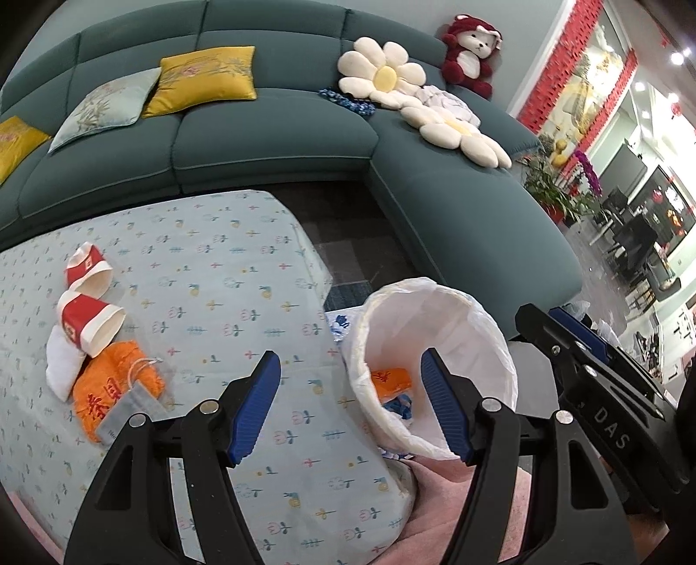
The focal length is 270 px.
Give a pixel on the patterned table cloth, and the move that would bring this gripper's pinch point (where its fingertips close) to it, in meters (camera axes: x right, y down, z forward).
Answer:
(208, 277), offset (-0.188, -0.041, 0.195)

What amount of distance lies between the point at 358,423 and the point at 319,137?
2.706 ft

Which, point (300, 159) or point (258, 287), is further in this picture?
point (300, 159)

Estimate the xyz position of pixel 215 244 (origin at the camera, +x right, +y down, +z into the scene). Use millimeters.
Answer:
(-197, -57, 360)

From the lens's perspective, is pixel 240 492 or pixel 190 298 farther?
pixel 190 298

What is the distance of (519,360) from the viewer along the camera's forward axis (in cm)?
61.0

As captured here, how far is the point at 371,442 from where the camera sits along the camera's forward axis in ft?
0.860

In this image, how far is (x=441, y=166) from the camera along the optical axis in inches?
30.55

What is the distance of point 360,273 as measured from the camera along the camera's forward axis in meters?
0.983

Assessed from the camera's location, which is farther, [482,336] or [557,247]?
[557,247]

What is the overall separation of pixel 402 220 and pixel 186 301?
0.639m

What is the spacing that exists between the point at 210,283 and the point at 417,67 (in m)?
1.527

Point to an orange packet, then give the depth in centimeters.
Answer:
[391,381], 48.7 centimeters

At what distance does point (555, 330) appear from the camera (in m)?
0.110

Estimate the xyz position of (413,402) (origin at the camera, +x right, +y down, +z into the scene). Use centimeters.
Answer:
(12.6, 23.5, 47.9)

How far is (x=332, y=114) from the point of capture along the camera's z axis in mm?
834

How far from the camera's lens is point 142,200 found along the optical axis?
650mm

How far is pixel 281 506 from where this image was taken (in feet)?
0.643

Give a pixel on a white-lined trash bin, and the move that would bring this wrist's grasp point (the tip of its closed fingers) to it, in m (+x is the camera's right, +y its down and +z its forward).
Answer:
(474, 321), offset (0.195, 0.026, 0.253)

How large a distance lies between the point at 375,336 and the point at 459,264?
0.306 metres

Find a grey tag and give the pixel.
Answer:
(133, 410)
